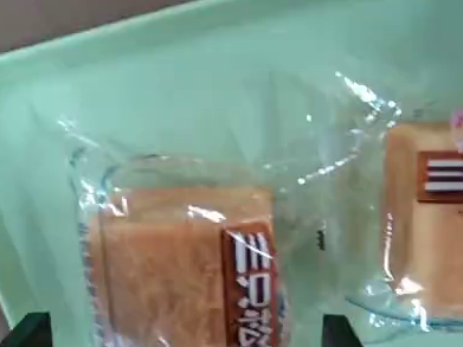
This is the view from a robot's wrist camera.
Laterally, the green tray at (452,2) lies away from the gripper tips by 10 cm right.
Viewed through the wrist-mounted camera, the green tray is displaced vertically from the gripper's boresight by 11 cm up.
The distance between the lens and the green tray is 19 cm.
